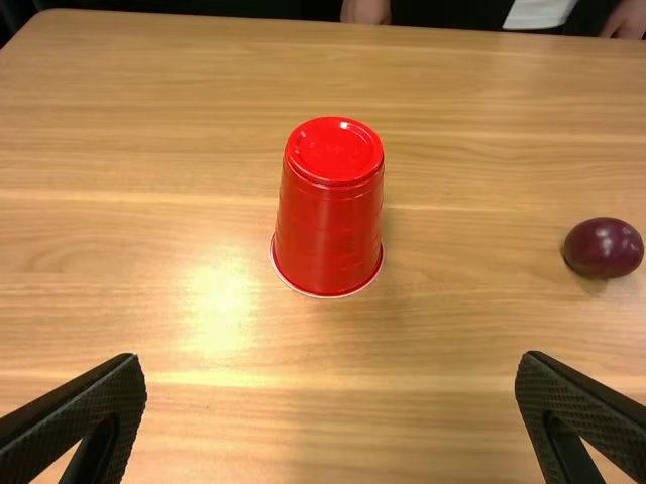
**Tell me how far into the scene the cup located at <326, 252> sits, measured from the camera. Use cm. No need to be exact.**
28

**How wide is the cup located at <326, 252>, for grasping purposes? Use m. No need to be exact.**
0.07

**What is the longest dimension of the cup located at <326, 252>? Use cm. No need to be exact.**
13

